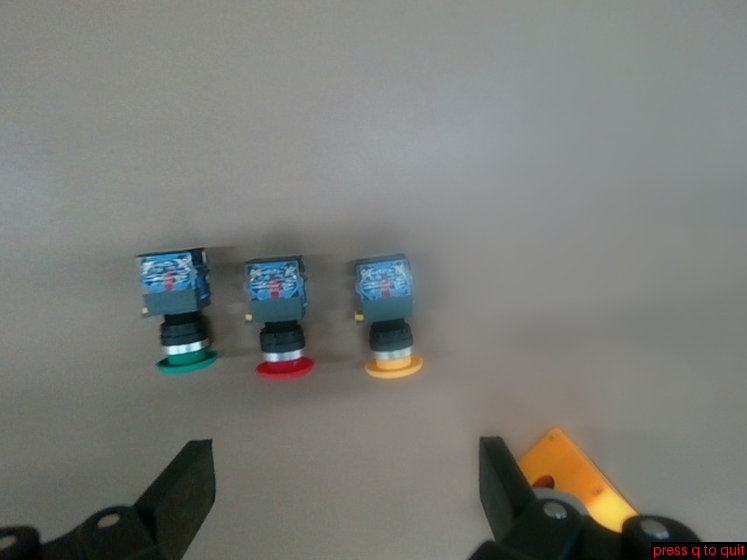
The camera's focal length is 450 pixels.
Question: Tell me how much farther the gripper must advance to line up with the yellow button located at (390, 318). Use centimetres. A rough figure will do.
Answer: 13 cm

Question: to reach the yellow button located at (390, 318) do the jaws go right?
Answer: Yes

